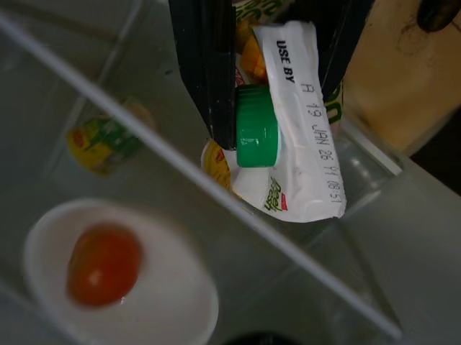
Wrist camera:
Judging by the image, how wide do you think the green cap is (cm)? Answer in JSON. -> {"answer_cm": 1.2}
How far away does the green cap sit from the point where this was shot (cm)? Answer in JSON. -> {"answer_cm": 8.4}
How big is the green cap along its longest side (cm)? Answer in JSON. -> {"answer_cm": 2.4}
